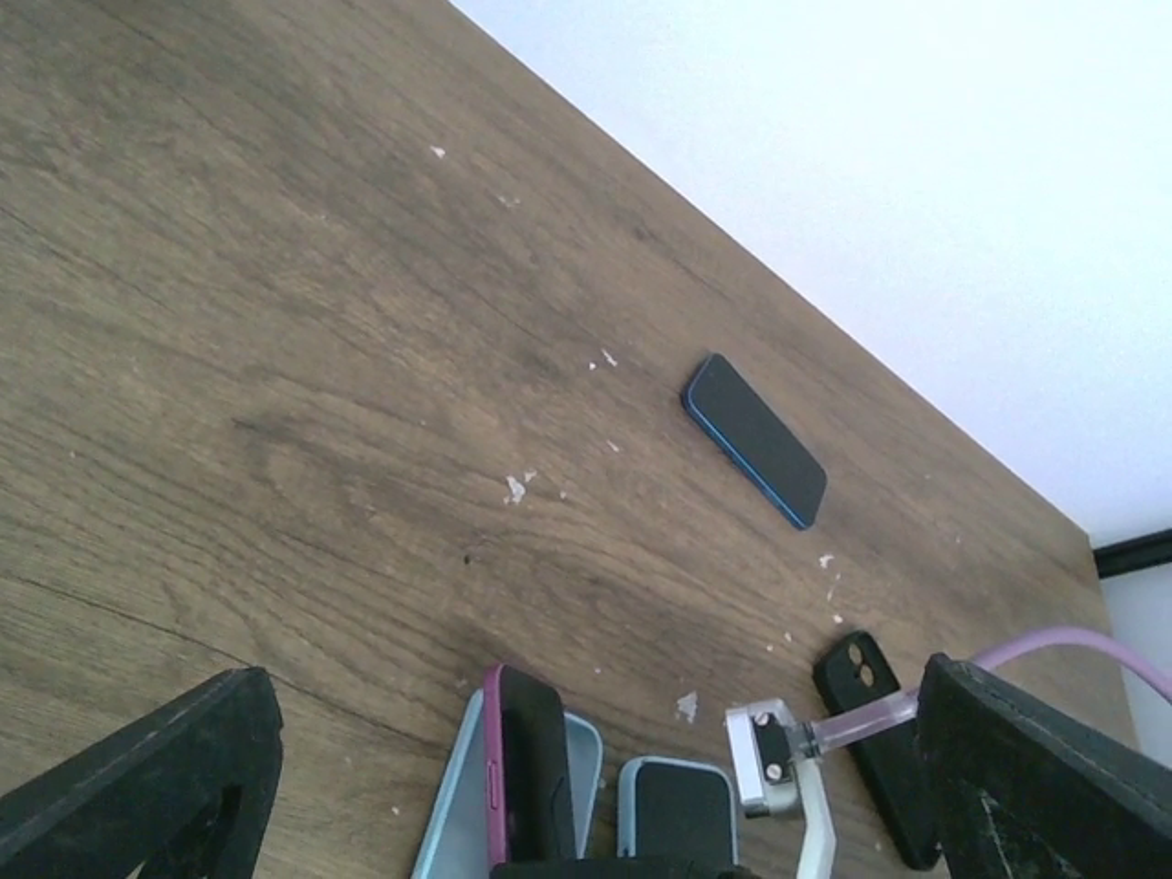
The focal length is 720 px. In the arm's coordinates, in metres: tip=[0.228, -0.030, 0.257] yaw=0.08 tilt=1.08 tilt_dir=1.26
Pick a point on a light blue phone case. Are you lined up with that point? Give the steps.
Light blue phone case: pixel (629, 819)
Spot straight below the gripper: (225, 807)
Gap right in the image ≈ 0.186 m
Gap up in the image ≈ -0.002 m
Image right, in the arm's axes = (cos(yaw), sin(yaw)) = (cos(0.08), sin(0.08)) = (0.997, 0.080)
Image up, in the arm's axes = (-sin(yaw), cos(yaw)) = (-0.080, 0.997)
Move = gap right × image right + gap up × image up = 0.186 × (0.997, 0.080) + (-0.002) × (-0.080, 0.997) = (0.186, 0.013) m
Goal = tip + move = (0.228, -0.030) + (0.186, 0.013) = (0.414, -0.017) m
Length of the move = √(0.186² + 0.013²) = 0.186 m
Lined up (within 0.02 m)? 0.186 ≥ 0.02, so no
